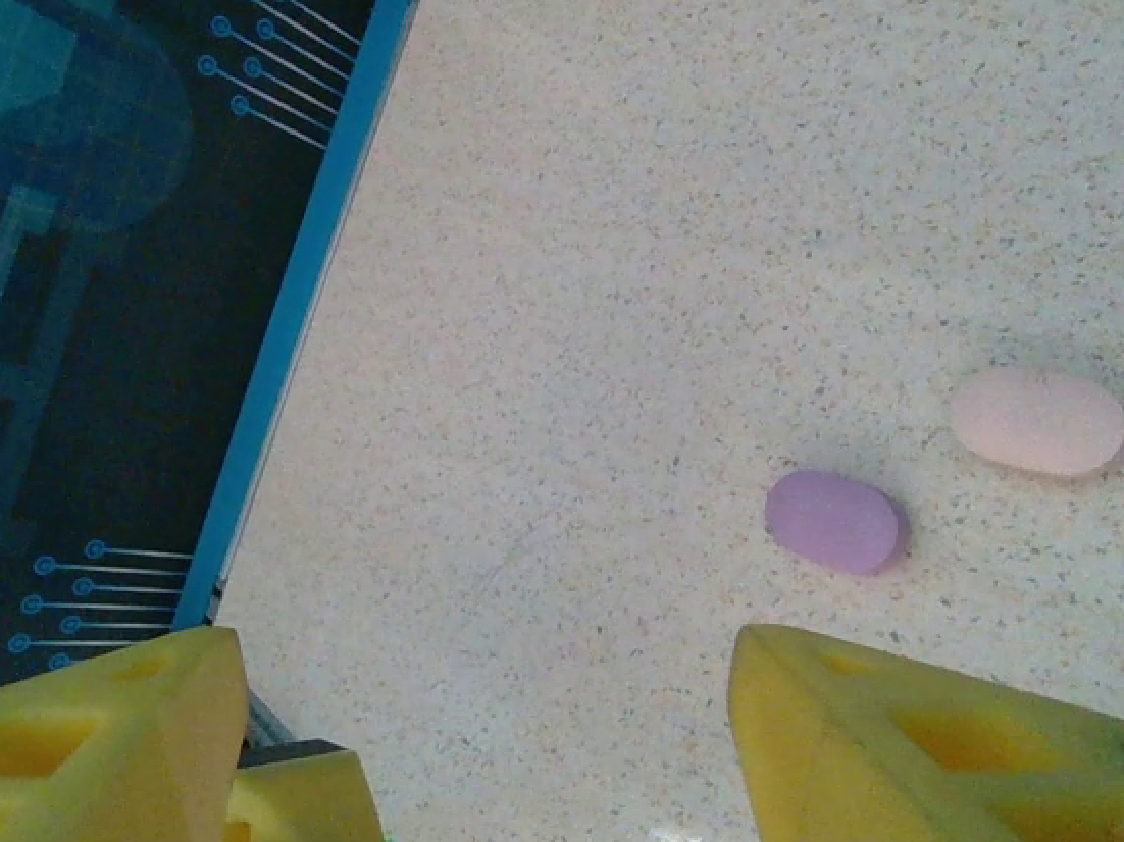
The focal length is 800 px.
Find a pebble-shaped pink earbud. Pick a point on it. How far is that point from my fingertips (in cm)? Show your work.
Where the fingertips would meet: pixel (486, 667), depth: about 9.3 cm
Pebble-shaped pink earbud: pixel (1037, 421), depth: about 31.0 cm
Ahead = object depth - fingertip depth = 31.0 - 9.3 = 21.7 cm
Right of the fingertips: about 21.9 cm
Down from the fingertips: about -1.5 cm
Total distance = sqrt(ahead^2 + right^2 + down^2) = sqrt(21.7^2 + 21.9^2 + (-1.5)^2) = 30.9 cm
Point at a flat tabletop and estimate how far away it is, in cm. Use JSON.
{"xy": [635, 180], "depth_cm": 50.8}
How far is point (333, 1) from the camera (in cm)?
77.2
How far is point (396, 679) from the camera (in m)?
0.550
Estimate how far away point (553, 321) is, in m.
0.529
